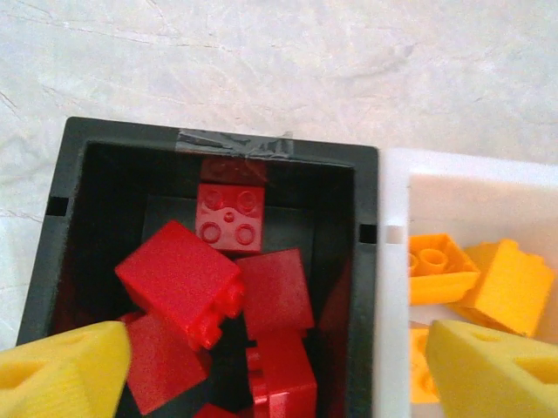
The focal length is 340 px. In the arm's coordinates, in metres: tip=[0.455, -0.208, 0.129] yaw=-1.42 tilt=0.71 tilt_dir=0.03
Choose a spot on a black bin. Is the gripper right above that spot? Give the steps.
Black bin: pixel (126, 178)
Going straight down, the gripper lands at: (260, 321)
Offset right in the image ≈ -0.065 m
Offset up in the image ≈ 0.066 m
Image right, in the arm's axes = (cos(yaw), sin(yaw)) = (cos(-1.42), sin(-1.42)) = (0.150, -0.989)
Image up, in the arm's axes = (-sin(yaw), cos(yaw)) = (0.989, 0.150)
Move = offset right × image right + offset up × image up = -0.065 × (0.150, -0.989) + 0.066 × (0.989, 0.150) = (0.056, 0.074) m
Target = tip + move = (0.455, -0.208) + (0.056, 0.074) = (0.511, -0.134) m
Distance to move = √(0.056² + 0.074²) = 0.093 m
Lined up (within 0.02 m)? 0.093 ≥ 0.02, so no
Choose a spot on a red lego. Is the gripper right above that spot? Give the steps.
Red lego: pixel (175, 276)
Going straight down, the gripper lands at: (260, 321)
Offset right in the image ≈ -0.035 m
Offset up in the image ≈ 0.020 m
Image right, in the arm's axes = (cos(yaw), sin(yaw)) = (cos(-1.42), sin(-1.42)) = (0.150, -0.989)
Image up, in the arm's axes = (-sin(yaw), cos(yaw)) = (0.989, 0.150)
Move = offset right × image right + offset up × image up = -0.035 × (0.150, -0.989) + 0.020 × (0.989, 0.150) = (0.015, 0.038) m
Target = tip + move = (0.455, -0.208) + (0.015, 0.038) = (0.470, -0.170) m
Distance to move = √(0.015² + 0.038²) = 0.041 m
Lined up (within 0.02 m)? 0.041 ≥ 0.02, so no
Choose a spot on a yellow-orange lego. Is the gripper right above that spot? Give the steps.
Yellow-orange lego: pixel (442, 272)
Going straight down, the gripper lands at: (260, 321)
Offset right in the image ≈ 0.096 m
Offset up in the image ≈ 0.023 m
Image right, in the arm's axes = (cos(yaw), sin(yaw)) = (cos(-1.42), sin(-1.42)) = (0.150, -0.989)
Image up, in the arm's axes = (-sin(yaw), cos(yaw)) = (0.989, 0.150)
Move = offset right × image right + offset up × image up = 0.096 × (0.150, -0.989) + 0.023 × (0.989, 0.150) = (0.037, -0.091) m
Target = tip + move = (0.455, -0.208) + (0.037, -0.091) = (0.492, -0.299) m
Distance to move = √(0.037² + (-0.091)²) = 0.098 m
Lined up (within 0.02 m)? 0.098 ≥ 0.02, so no
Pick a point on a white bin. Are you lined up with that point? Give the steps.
White bin: pixel (477, 199)
Going straight down, the gripper lands at: (260, 321)
Offset right in the image ≈ 0.093 m
Offset up in the image ≈ 0.052 m
Image right, in the arm's axes = (cos(yaw), sin(yaw)) = (cos(-1.42), sin(-1.42)) = (0.150, -0.989)
Image up, in the arm's axes = (-sin(yaw), cos(yaw)) = (0.989, 0.150)
Move = offset right × image right + offset up × image up = 0.093 × (0.150, -0.989) + 0.052 × (0.989, 0.150) = (0.065, -0.084) m
Target = tip + move = (0.455, -0.208) + (0.065, -0.084) = (0.520, -0.292) m
Distance to move = √(0.065² + (-0.084)²) = 0.106 m
Lined up (within 0.02 m)? 0.106 ≥ 0.02, so no
